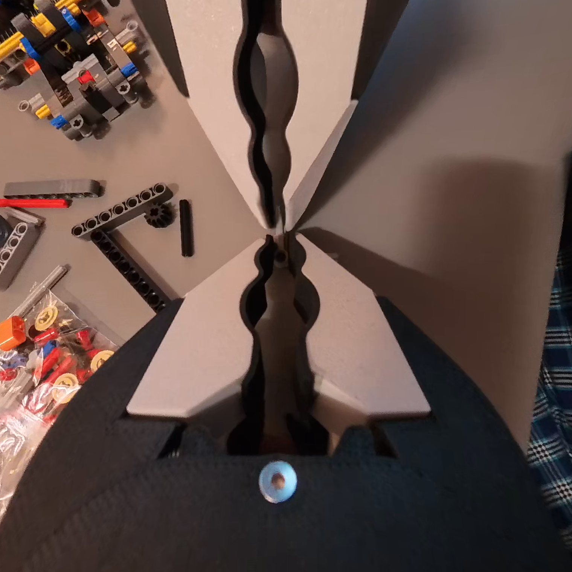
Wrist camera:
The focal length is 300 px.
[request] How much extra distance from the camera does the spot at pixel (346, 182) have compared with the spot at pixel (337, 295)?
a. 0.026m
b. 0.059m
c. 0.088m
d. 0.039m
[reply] b. 0.059m
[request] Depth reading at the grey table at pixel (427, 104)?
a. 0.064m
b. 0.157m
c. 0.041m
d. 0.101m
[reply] b. 0.157m
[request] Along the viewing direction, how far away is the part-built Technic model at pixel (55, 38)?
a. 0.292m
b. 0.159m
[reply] b. 0.159m
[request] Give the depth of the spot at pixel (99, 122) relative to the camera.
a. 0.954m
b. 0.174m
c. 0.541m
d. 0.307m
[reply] b. 0.174m
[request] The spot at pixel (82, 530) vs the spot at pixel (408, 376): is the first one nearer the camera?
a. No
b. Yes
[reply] b. Yes
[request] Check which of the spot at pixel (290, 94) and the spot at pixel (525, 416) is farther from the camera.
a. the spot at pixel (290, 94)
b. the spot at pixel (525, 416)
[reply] a. the spot at pixel (290, 94)
